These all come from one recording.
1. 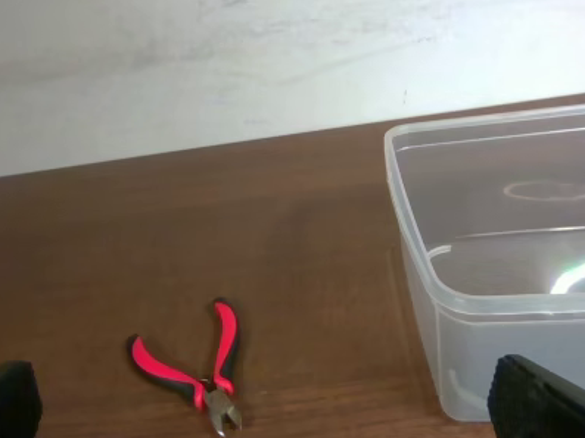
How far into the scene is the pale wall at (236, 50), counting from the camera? 56.0 centimetres
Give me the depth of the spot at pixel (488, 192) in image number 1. 37.0 centimetres
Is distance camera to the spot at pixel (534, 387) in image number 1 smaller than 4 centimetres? Nope
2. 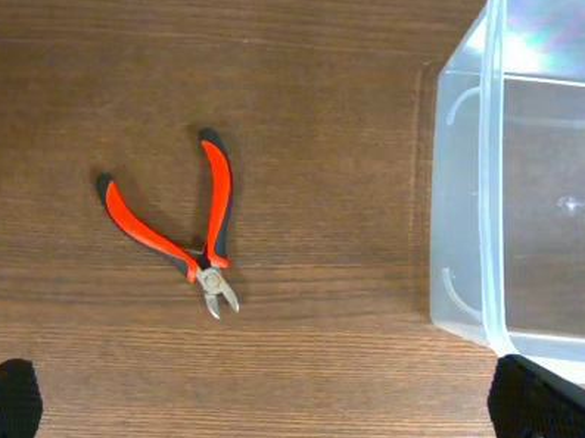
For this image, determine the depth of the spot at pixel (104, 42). 29.7 centimetres
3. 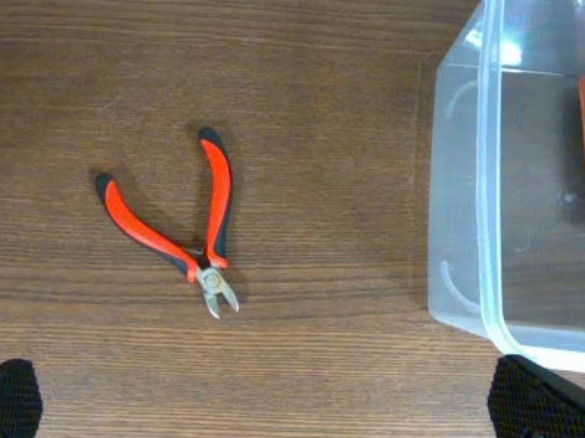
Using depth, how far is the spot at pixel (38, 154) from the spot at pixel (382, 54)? 22.3 centimetres
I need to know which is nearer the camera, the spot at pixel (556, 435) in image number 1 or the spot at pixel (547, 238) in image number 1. The spot at pixel (556, 435) in image number 1
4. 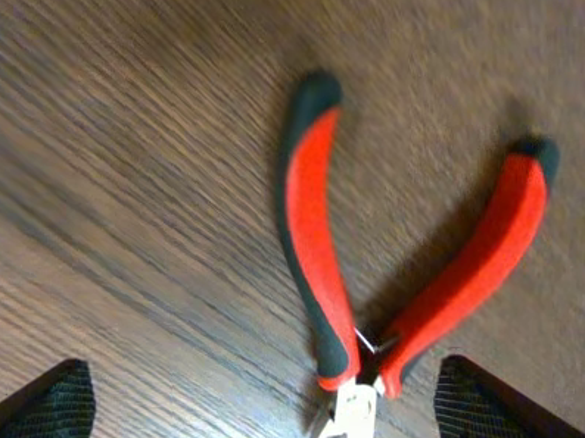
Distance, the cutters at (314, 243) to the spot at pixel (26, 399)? 7.0 centimetres
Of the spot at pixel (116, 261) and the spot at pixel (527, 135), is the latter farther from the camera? Yep
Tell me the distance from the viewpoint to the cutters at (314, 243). 12.0 centimetres
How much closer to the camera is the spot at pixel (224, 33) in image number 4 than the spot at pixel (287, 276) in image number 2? 16.8 centimetres
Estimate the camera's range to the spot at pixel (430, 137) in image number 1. 34.4 centimetres
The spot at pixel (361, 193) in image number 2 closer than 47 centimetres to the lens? Yep
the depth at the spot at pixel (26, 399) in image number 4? 7.2 centimetres
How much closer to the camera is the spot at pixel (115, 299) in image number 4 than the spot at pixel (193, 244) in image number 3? 16.0 centimetres
